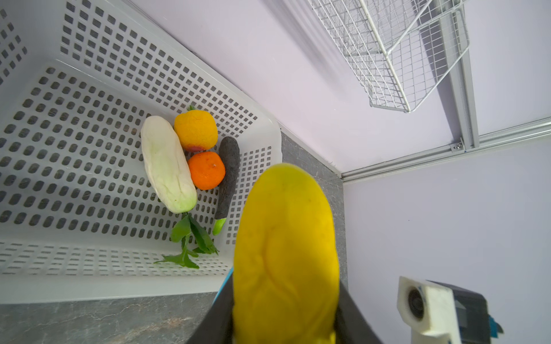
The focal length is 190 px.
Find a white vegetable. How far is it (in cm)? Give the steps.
Pixel: (167, 168)
Edges: (149, 117), (181, 212)
Span in pixels = √((181 − 149)² + (212 − 117)²) = 100 px
Real span ≈ 12.9 cm
Distance = focal length × real span ÷ span in pixels = 190 × 12.9 ÷ 100 = 24.5 cm
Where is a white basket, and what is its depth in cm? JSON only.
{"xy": [94, 69], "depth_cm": 25.8}
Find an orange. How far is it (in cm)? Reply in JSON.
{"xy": [205, 164], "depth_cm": 30.1}
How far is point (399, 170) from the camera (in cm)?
68.6
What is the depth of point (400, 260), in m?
0.596
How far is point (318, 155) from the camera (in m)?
0.686
